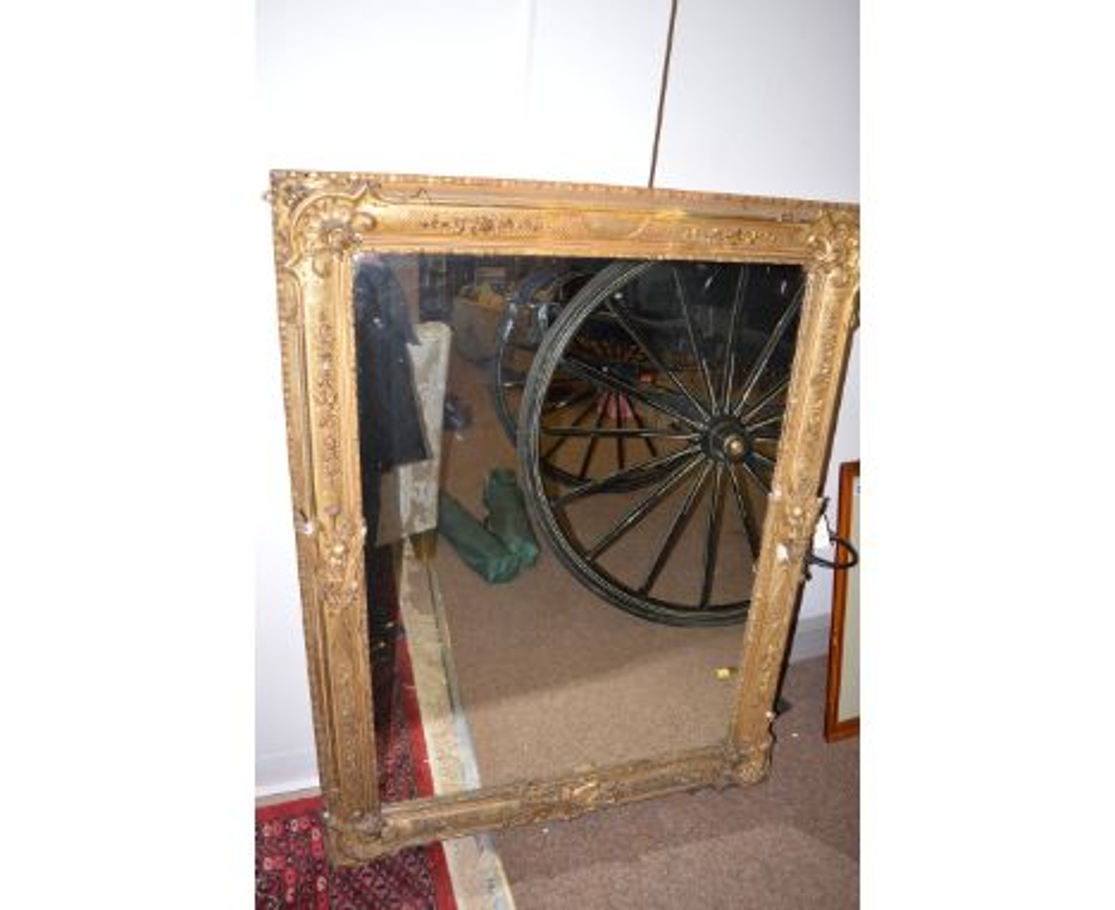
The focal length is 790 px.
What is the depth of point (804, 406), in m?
1.459
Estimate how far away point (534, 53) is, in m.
1.222
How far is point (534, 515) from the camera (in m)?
1.442
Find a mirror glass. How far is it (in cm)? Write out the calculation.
Location: (563, 503)
Edges: (496, 784), (611, 260)
Size in pixels = √((611 - 496)² + (784 - 260)²) = 536 px
True size ≈ 100.0 cm
Depth = focal length · true size / size in pixels = 790 · 100.0 / 536 = 147.4 cm
